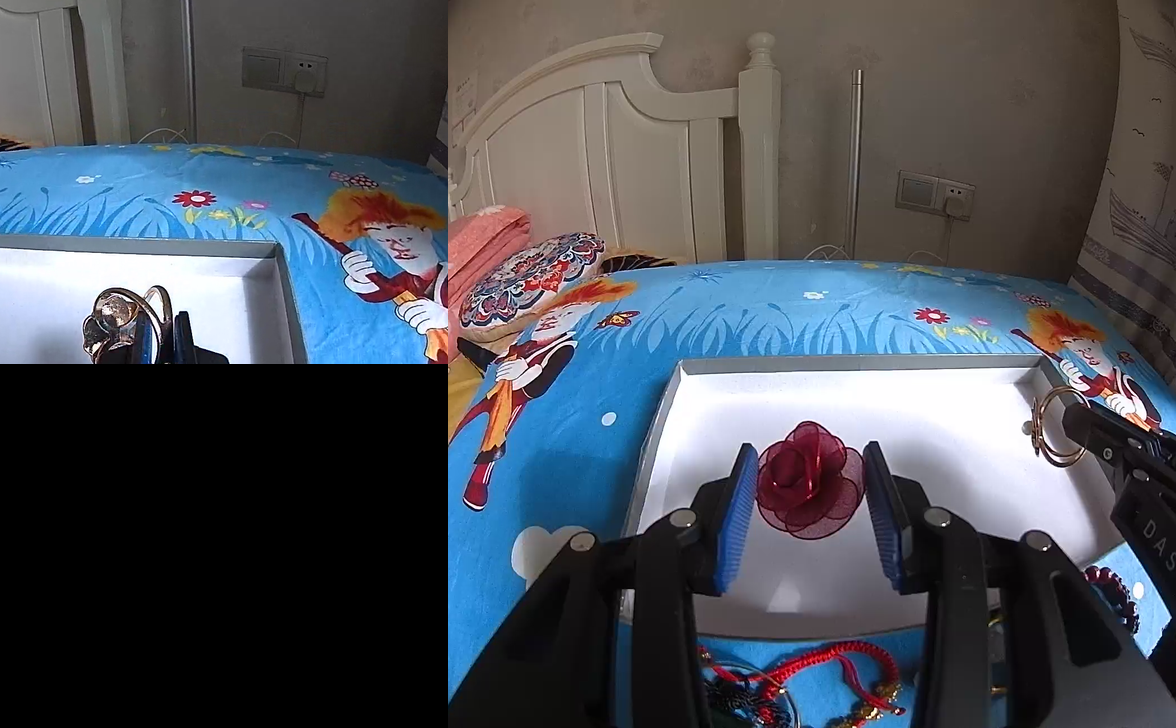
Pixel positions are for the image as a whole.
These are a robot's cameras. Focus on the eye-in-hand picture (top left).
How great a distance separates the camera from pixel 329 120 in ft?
2.421

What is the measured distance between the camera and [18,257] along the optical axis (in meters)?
0.226

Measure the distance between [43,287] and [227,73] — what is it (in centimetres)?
62.1

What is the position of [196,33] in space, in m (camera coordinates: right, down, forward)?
(-0.047, -0.320, 0.708)

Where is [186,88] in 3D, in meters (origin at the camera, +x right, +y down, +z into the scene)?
(-0.067, -0.186, 0.679)

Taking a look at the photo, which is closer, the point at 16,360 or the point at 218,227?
the point at 16,360

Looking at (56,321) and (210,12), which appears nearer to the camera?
(56,321)

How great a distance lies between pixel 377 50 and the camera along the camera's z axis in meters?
0.652

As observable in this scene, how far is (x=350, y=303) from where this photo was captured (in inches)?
9.01

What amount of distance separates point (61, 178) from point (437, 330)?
0.396 metres

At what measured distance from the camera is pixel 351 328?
0.685 feet

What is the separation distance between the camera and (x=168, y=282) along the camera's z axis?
0.229 metres

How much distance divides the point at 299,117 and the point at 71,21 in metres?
0.553

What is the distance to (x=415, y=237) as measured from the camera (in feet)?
1.017

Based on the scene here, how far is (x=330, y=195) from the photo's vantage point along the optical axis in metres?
0.363

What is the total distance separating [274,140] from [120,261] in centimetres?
59.9

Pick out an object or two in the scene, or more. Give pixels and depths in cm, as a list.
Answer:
- blue cartoon sheet (412,226): 32.8 cm

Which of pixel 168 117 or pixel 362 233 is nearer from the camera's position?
pixel 362 233
